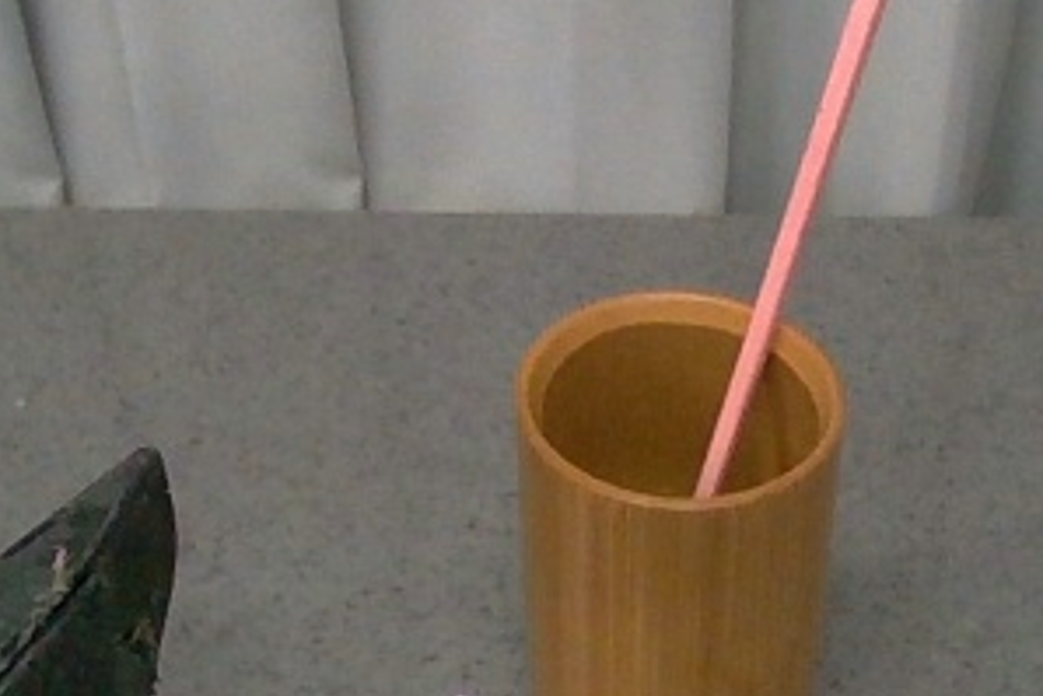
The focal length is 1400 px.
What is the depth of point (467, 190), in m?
0.674
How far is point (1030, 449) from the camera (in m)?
0.518
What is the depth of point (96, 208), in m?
0.660
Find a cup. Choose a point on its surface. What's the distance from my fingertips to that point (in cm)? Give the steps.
Where the fingertips would meet: at (712, 487), depth ≈ 10.0 cm
Cup: at (677, 610), depth ≈ 33.2 cm
Forward = object depth − fingertip depth = 33.2 − 10.0 = 23.2 cm
Right of the fingertips ≈ 1.0 cm
Down from the fingertips ≈ 8.2 cm
Distance = √(forward² + right² + down²) = √(23.2² + 1.0² + 8.2²) = 24.6 cm
